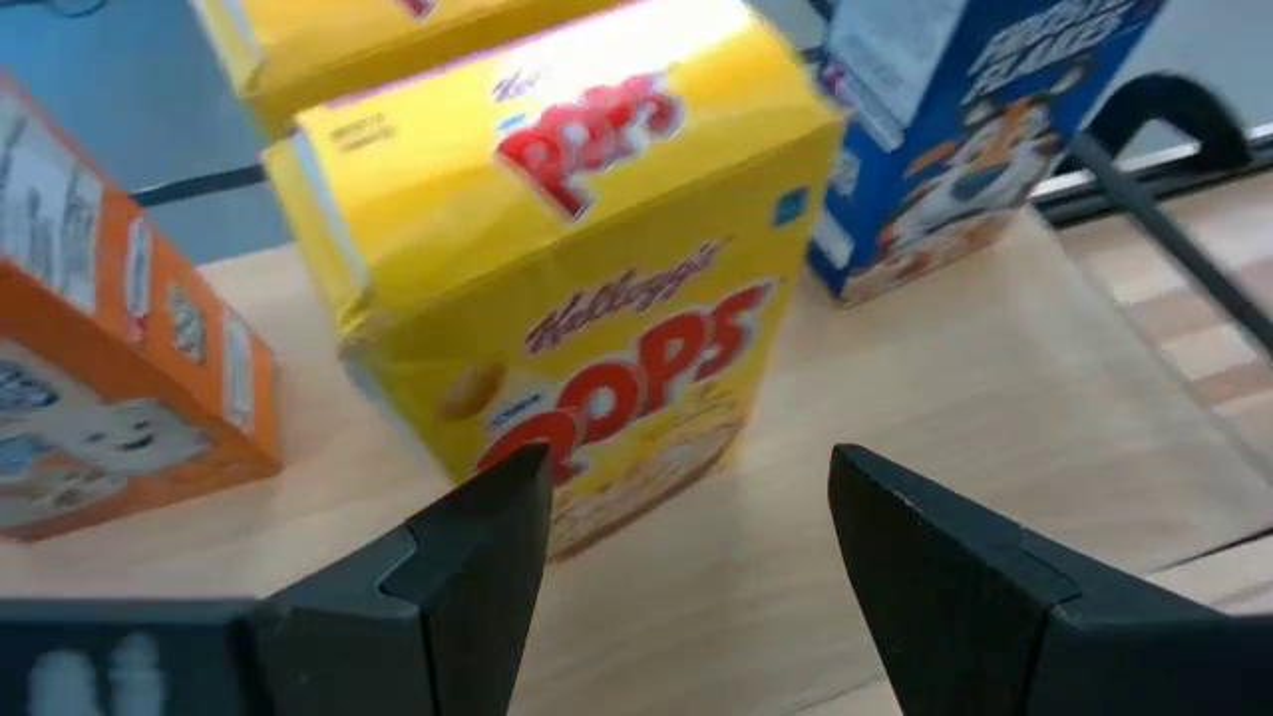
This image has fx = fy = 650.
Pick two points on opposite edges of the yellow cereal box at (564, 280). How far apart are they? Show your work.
Actual size ≈ 7.2 cm
Endpoints: (354, 367), (827, 172)
Size in the image = √((827 − 354)² + (367 − 172)²) = 512 px
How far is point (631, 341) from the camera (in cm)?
10.4
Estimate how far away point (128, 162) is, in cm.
172.7
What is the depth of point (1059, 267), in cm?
22.9
